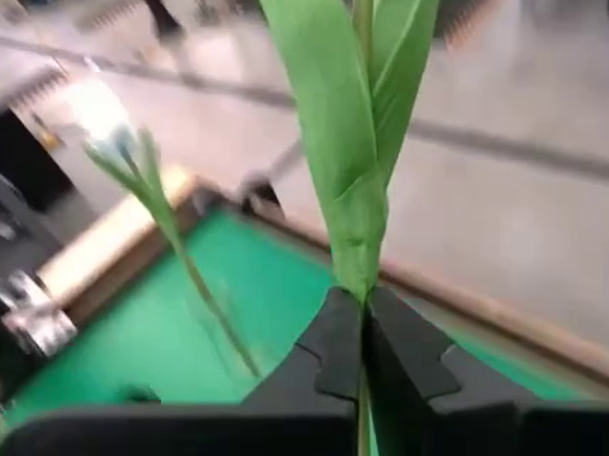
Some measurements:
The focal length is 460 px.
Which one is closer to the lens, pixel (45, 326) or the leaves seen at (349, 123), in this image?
The leaves seen at (349, 123)

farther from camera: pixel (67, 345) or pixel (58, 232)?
Pixel (58, 232)

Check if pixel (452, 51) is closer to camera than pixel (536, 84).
No

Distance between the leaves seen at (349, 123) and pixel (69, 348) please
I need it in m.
0.69 m

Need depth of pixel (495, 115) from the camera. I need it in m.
2.06 m

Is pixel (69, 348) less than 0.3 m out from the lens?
No

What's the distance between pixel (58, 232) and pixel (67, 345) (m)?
1.99 m

